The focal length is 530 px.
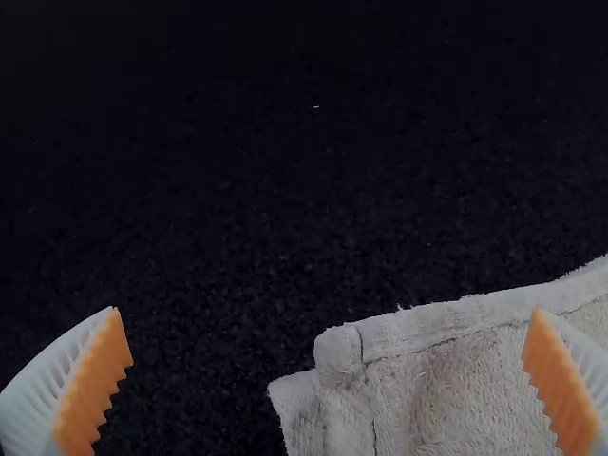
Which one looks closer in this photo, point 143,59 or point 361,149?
point 361,149

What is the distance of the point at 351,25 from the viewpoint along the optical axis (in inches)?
10.56

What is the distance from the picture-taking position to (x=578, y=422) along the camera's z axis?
3.39 inches

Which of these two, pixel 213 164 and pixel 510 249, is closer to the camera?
pixel 510 249

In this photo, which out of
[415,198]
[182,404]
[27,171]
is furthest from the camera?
[27,171]

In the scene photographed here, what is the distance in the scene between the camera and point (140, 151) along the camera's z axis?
0.739ft

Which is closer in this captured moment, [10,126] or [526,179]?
[526,179]

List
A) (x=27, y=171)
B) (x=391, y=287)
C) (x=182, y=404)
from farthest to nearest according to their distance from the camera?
1. (x=27, y=171)
2. (x=391, y=287)
3. (x=182, y=404)

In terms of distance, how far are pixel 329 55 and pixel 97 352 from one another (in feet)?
0.651

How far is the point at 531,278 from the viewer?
7.16 inches

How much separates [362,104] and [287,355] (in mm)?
121

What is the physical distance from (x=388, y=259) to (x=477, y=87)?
0.351 feet

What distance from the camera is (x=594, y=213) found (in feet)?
0.643

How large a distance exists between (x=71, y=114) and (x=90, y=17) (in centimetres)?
11.1

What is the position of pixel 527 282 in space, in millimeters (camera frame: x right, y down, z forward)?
(72, 17, 181)

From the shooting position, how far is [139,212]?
0.679ft

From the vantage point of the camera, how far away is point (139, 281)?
0.620 feet

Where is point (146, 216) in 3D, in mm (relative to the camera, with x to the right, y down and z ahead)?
(-77, -9, 205)

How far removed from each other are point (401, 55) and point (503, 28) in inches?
2.77

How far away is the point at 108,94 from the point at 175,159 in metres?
0.074

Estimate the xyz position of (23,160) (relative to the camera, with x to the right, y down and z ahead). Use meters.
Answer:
(-0.165, -0.041, 0.230)

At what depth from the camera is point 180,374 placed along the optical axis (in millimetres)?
169

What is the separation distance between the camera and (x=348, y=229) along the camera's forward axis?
197 mm
